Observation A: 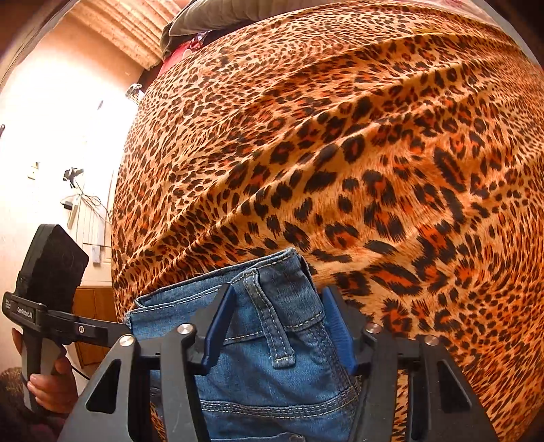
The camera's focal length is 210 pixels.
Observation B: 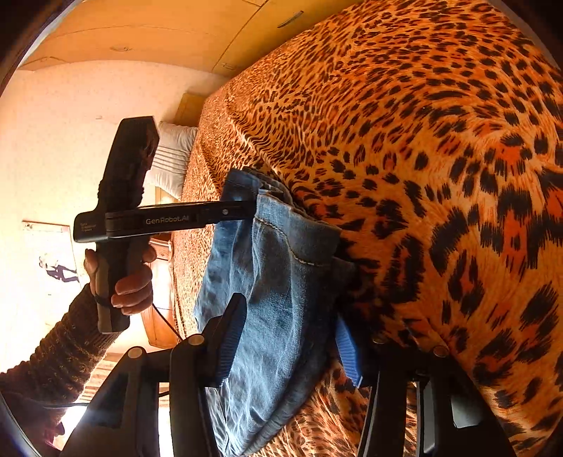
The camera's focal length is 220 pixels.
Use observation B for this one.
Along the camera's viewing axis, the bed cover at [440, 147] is 0.071m out.
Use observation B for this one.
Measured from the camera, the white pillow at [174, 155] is 1.200m away.
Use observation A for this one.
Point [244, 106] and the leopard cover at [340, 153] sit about 0.098m from each other.
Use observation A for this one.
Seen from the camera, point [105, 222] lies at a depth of 1.054m.
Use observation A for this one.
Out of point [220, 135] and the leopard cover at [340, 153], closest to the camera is the leopard cover at [340, 153].
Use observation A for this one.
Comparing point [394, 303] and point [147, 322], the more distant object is point [147, 322].
